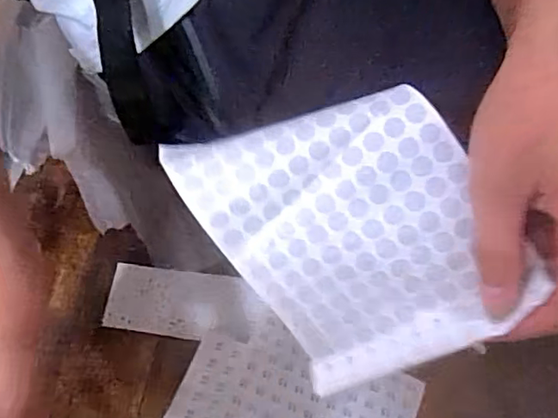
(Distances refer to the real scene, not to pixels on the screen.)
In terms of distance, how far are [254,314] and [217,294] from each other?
3.1cm

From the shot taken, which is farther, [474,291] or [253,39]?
[253,39]

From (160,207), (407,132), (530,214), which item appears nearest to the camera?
(530,214)

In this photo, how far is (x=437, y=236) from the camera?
10.84 inches

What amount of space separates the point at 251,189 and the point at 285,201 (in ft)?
0.061

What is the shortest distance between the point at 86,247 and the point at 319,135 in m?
0.239

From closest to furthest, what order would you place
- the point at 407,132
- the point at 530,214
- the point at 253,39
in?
the point at 530,214
the point at 407,132
the point at 253,39

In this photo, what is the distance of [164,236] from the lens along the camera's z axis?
439 mm

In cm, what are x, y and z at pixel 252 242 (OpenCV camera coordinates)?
(-1.3, 1.7, 28.8)

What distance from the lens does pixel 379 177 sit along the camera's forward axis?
0.278 meters

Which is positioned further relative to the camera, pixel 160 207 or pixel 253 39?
pixel 160 207

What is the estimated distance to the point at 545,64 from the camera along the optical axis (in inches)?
9.83

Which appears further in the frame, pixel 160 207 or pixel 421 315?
pixel 160 207

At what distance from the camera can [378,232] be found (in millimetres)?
278

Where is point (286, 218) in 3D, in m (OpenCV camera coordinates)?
(0.004, 0.005, 0.287)

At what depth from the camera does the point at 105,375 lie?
0.399 metres

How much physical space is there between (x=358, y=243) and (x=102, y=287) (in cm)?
22.7

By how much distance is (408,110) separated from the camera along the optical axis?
276mm

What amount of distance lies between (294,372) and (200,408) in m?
0.068

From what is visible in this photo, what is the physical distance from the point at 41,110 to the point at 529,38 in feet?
1.294

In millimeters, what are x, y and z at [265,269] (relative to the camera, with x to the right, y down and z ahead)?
(-7, 31, 291)

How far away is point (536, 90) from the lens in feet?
0.817

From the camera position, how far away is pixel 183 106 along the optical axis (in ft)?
1.276
